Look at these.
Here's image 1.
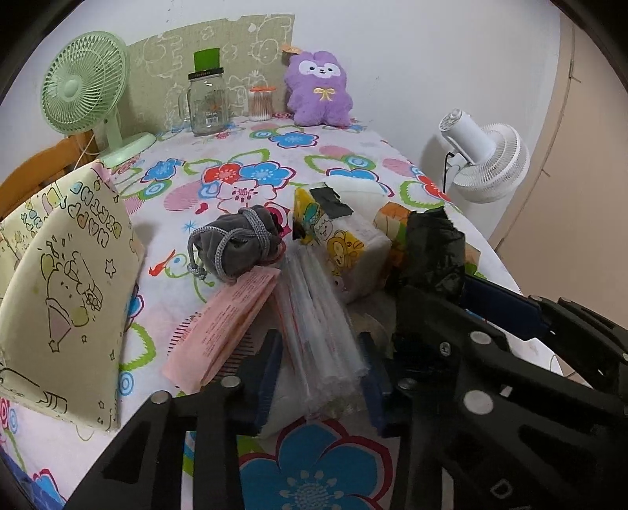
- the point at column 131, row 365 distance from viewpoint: 11.3 centimetres.
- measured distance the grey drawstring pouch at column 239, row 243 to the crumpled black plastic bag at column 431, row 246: 10.7 centimetres.
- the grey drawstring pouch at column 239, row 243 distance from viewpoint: 14.1 centimetres.
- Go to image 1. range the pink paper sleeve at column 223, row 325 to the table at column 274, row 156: 26.3 centimetres.
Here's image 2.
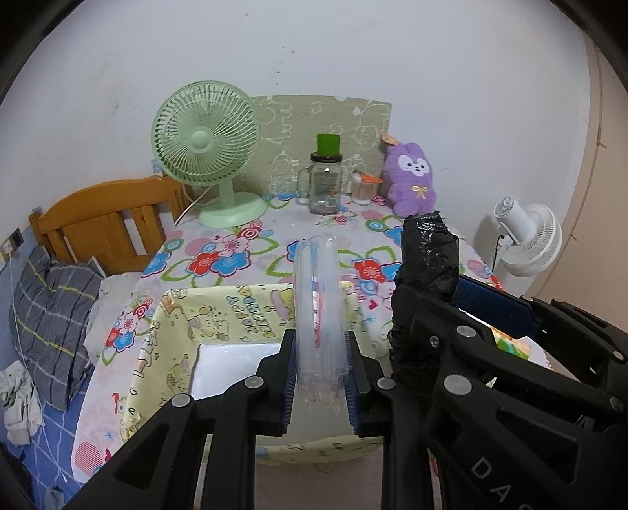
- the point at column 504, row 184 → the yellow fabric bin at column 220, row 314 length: 97.1 centimetres.
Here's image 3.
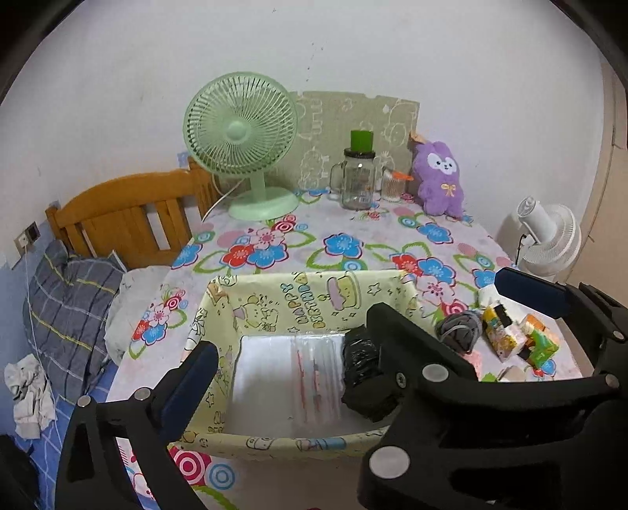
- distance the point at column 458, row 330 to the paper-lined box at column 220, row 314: 25.8 centimetres.
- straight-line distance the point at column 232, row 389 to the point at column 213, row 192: 56.2 centimetres.
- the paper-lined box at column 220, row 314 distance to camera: 21.6 centimetres.
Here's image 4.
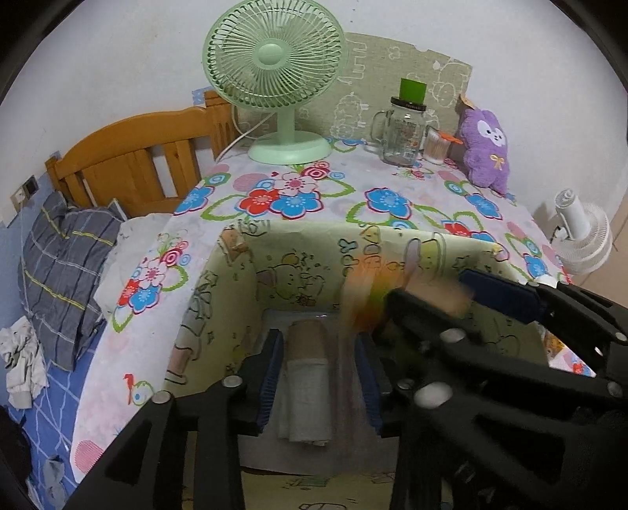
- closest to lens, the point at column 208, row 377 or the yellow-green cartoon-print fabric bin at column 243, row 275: The point at column 208, row 377.
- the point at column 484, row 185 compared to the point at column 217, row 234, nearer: The point at column 217, row 234.
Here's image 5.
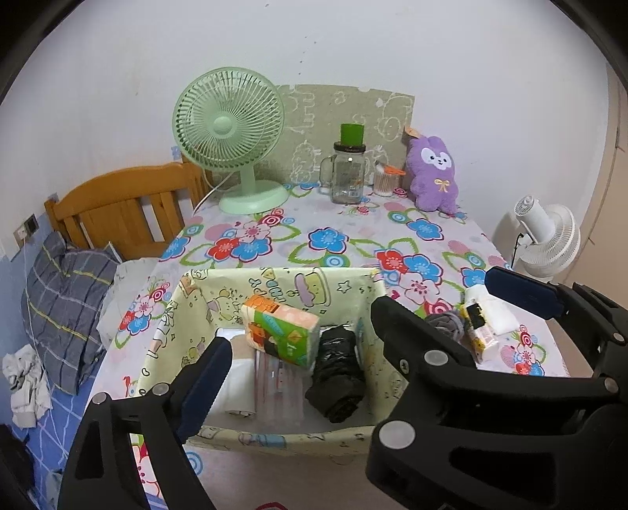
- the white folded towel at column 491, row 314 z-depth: 26.7 centimetres.
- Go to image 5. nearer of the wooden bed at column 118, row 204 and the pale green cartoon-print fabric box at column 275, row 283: The pale green cartoon-print fabric box.
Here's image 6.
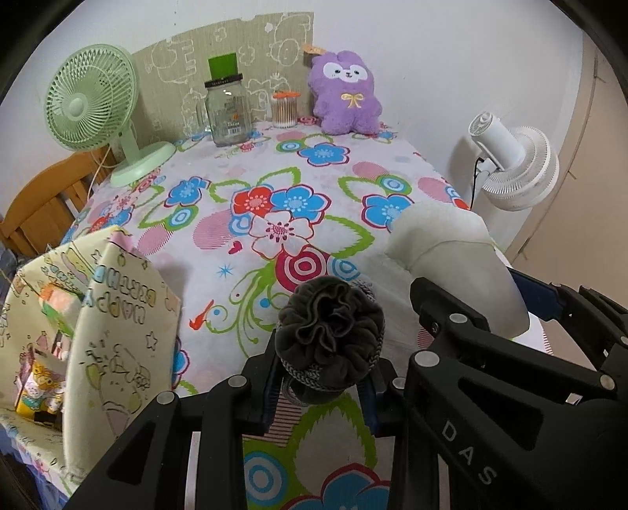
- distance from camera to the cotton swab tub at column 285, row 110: 40.6 centimetres.
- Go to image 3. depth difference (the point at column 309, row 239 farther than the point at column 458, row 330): 21.1 centimetres.
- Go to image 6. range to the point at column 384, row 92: 45.2 centimetres.
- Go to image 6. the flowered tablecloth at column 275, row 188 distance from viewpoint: 28.7 centimetres.
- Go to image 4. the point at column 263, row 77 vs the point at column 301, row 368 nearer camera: The point at column 301, row 368.
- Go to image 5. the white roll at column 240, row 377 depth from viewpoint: 21.7 centimetres.
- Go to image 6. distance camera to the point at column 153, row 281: 14.3 centimetres.
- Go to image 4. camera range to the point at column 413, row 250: 14.5 centimetres.
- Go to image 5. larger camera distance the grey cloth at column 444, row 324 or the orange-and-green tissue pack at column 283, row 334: The grey cloth.
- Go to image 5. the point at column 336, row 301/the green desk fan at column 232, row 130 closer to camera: The point at column 336, row 301.
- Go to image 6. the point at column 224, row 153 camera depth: 37.1 centimetres.
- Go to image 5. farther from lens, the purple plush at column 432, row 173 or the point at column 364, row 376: The purple plush at column 432, row 173.
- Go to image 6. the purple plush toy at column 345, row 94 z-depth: 35.5 centimetres.
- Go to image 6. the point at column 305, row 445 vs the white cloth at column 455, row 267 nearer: The white cloth at column 455, row 267.
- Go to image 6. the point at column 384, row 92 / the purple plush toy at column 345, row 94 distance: 18.6 centimetres.
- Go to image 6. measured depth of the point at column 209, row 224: 24.9 centimetres.
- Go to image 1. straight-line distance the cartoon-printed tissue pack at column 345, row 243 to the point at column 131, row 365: 15.4 centimetres.
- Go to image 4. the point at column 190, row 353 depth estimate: 9.1 centimetres.
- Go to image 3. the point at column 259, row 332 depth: 26.1 centimetres.
